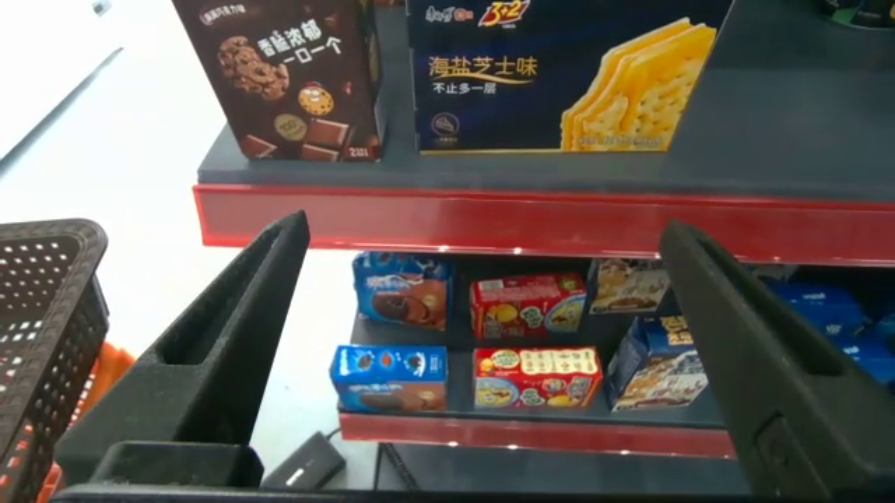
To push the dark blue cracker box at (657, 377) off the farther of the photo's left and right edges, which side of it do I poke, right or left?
right

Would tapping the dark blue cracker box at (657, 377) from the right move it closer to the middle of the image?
yes

